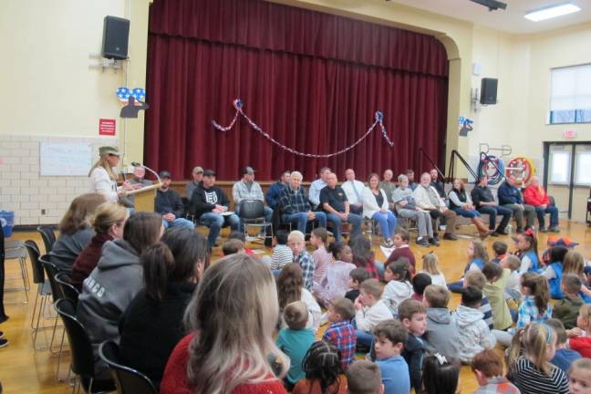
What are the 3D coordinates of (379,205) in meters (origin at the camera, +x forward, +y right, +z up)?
(8.20, 1.34, -0.14)

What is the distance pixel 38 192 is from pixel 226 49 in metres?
3.91

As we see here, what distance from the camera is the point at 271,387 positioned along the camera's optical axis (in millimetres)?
1187

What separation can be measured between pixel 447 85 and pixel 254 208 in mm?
6574

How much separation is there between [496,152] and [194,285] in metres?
11.8

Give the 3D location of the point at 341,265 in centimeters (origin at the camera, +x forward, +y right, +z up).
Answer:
(445, 40, -59)

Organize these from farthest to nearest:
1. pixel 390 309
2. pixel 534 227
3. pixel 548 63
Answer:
pixel 548 63 → pixel 534 227 → pixel 390 309

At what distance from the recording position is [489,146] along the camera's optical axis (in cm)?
1220

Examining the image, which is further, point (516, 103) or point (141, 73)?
point (516, 103)

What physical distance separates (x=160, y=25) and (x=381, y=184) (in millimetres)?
4743

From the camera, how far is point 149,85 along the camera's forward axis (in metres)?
8.48

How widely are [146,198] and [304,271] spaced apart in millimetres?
3239

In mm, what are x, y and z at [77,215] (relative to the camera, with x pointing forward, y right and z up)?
(3328, -1405, -120)

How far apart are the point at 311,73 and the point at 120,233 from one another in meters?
7.78

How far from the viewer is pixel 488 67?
12.0 m

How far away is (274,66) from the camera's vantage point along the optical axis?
31.6 ft

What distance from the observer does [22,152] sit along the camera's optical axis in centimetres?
732

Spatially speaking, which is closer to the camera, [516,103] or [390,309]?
[390,309]

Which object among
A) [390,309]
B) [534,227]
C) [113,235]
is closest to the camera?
[113,235]

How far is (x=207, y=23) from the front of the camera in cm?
878

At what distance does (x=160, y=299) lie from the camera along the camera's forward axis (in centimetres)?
176

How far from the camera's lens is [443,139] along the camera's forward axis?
39.0 feet

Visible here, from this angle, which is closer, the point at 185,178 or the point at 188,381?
the point at 188,381
